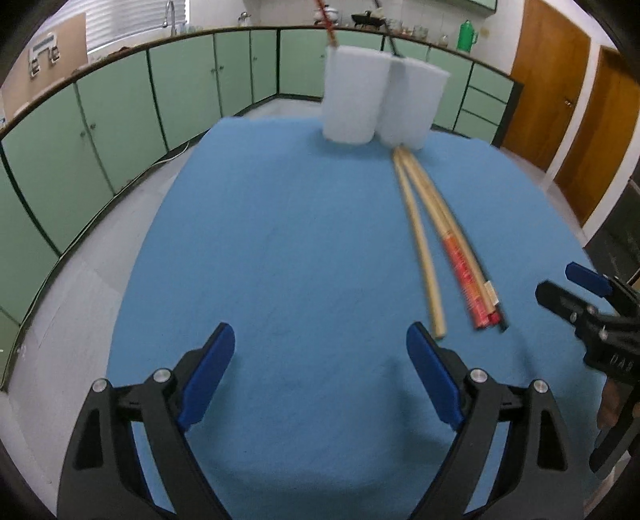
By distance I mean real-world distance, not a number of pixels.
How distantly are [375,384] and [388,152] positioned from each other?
0.262 metres

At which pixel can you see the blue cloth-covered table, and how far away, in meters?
[279,239], 0.177 meters

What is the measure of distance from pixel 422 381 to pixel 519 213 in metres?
0.273

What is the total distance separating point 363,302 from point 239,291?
0.079 meters

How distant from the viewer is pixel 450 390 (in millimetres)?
68

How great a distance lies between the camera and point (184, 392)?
0.209 feet

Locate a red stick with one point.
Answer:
(329, 24)

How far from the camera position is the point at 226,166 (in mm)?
239

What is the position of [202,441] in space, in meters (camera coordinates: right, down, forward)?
(-0.062, 0.093, 0.092)

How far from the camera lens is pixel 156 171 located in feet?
3.782

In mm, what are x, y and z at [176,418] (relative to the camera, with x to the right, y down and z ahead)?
(-44, 47, 54)

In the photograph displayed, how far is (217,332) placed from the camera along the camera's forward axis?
10.2 centimetres

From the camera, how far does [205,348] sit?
8.9cm

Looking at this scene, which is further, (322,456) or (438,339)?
(438,339)

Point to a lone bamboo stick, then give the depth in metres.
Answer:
(420, 248), 0.177 metres

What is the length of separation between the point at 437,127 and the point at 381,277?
2.199 m

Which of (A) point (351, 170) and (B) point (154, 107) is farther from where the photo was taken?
(B) point (154, 107)

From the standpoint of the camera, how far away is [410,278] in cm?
16.3

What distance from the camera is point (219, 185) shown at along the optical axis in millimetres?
218

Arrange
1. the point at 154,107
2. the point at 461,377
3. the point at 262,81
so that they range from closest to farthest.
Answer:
the point at 461,377, the point at 154,107, the point at 262,81
